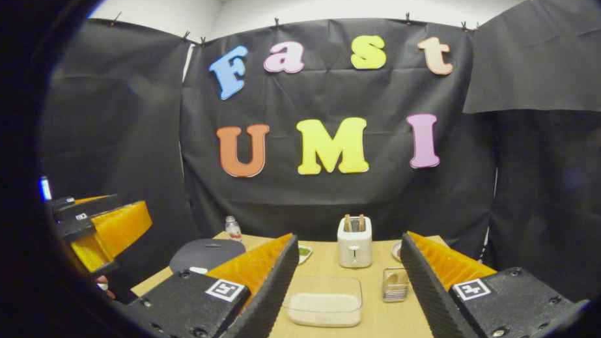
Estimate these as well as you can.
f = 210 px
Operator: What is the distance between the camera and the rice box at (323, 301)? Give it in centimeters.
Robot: 51.9
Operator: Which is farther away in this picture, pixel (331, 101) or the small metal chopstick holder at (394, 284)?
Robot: pixel (331, 101)
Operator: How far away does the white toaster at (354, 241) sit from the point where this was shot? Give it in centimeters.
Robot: 66.4
